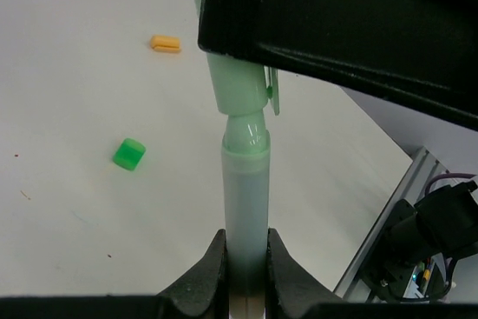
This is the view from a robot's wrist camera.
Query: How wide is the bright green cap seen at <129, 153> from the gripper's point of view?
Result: 2.5 centimeters.
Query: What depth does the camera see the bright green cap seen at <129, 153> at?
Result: 38.1 centimeters.
